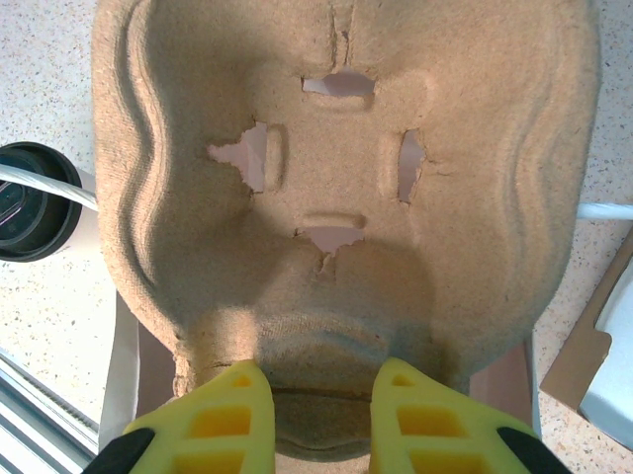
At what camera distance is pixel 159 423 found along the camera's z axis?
64mm

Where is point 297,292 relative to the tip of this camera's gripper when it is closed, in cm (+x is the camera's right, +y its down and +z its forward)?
(-0.6, -2.2, 0.3)

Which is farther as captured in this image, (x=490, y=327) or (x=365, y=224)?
(x=365, y=224)

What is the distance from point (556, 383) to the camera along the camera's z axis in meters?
0.311

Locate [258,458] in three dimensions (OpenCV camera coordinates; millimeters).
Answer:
(-9, 32, 56)

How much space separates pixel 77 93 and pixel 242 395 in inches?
17.78

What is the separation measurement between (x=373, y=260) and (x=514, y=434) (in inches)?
2.35

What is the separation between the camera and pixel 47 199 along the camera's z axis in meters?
0.264

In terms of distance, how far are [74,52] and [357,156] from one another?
0.441 m

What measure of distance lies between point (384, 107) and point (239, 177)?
0.151 feet

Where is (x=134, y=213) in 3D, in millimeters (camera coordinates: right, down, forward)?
(-40, -6, 85)

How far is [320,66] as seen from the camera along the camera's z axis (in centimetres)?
10.3

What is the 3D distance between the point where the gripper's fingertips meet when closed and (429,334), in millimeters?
28

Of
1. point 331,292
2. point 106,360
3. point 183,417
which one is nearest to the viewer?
point 183,417

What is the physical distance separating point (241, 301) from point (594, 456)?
37.5 centimetres

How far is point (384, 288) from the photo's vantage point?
0.102m

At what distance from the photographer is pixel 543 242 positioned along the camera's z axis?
80mm

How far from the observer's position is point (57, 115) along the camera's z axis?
407 mm

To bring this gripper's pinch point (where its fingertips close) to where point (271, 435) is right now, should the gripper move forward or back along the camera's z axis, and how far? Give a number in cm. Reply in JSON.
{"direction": "back", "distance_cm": 3.1}

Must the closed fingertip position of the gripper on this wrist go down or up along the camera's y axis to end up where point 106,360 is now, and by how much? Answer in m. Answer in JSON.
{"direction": "down", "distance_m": 0.082}

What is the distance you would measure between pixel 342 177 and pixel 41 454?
1.428 feet

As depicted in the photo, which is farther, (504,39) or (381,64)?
(381,64)

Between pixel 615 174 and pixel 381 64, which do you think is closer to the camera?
pixel 381 64

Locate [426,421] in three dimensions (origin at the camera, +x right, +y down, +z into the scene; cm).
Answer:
(1.9, 3.2, 6.9)

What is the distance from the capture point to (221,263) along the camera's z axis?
10.2 centimetres

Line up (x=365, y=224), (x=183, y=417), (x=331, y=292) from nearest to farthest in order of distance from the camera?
(x=183, y=417)
(x=331, y=292)
(x=365, y=224)

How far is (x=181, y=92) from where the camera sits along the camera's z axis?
0.088 metres
